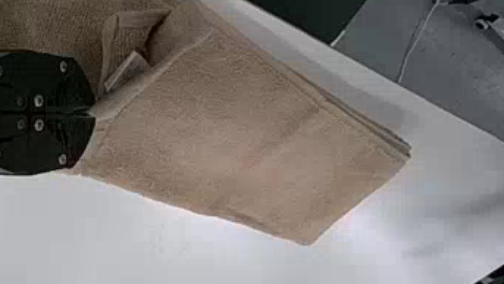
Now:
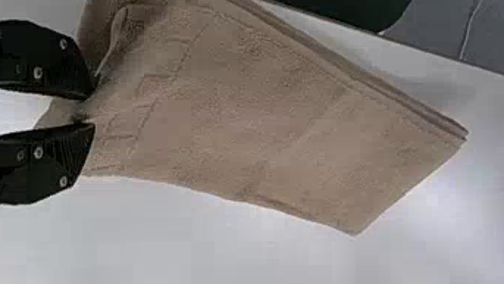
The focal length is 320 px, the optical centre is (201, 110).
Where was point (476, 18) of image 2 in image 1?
[411, 57]
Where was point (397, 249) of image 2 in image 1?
[291, 266]
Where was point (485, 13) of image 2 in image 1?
[419, 55]
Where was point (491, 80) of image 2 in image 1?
[383, 85]
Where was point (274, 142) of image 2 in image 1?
[130, 115]
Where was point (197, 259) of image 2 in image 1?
[54, 256]
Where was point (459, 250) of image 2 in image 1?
[354, 273]
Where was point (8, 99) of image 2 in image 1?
out of view
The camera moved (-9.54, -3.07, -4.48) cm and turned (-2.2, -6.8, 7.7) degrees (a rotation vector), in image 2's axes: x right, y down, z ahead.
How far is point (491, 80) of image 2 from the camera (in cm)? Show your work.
In image 1: (383, 85)
Lens distortion: small
With the camera's turn undone = (383, 85) rotated by (2.2, 6.8, -7.7) degrees = (432, 41)
Parallax in x = 432 − 491 = -59 px
Pixels from centre = 432 − 201 = 231 px
Depth = (focal length × move right − pixels from centre × move ahead) / parallax = (320 × (-9.54) − 231 × (-4.48)) / (-59) = (-3052.8 − (-1034.88)) / (-59) = -2017.92 / (-59) = 34.2 cm
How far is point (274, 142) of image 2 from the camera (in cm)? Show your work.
In image 1: (130, 115)
Lens distortion: small
With the camera's turn undone = (130, 115) rotated by (2.2, 6.8, -7.7) degrees = (169, 110)
Parallax in x = 169 − 274 = -105 px
Pixels from centre = 169 − 201 = -32 px
Depth = (focal length × move right − pixels from centre × move ahead) / parallax = (320 × (-9.54) − (-32) × (-4.48)) / (-105) = (-3052.8 − 143.36) / (-105) = -3196.16 / (-105) = 30.4 cm
